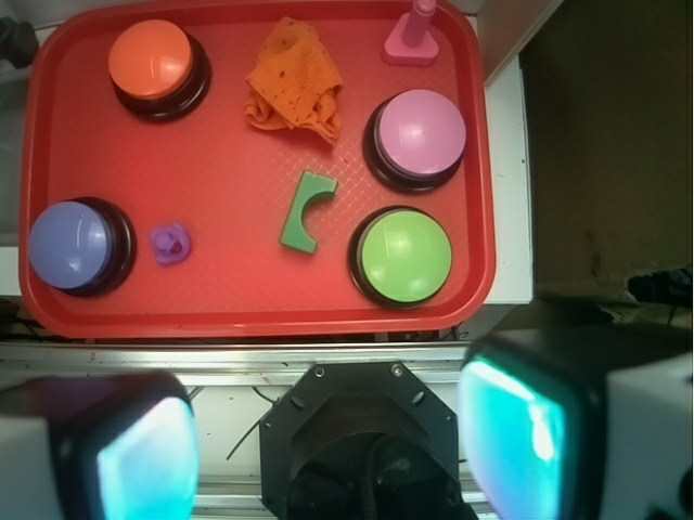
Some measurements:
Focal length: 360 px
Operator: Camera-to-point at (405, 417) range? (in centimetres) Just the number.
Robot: 23.3
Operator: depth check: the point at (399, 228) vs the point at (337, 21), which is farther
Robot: point at (337, 21)
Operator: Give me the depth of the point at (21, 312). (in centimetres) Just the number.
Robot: 29.2
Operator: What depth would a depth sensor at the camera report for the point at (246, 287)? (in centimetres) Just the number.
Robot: 29.4
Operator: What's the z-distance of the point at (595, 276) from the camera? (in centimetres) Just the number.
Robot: 30.2
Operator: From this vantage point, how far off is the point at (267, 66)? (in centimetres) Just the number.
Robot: 26.3
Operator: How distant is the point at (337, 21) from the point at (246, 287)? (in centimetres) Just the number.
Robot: 25.1
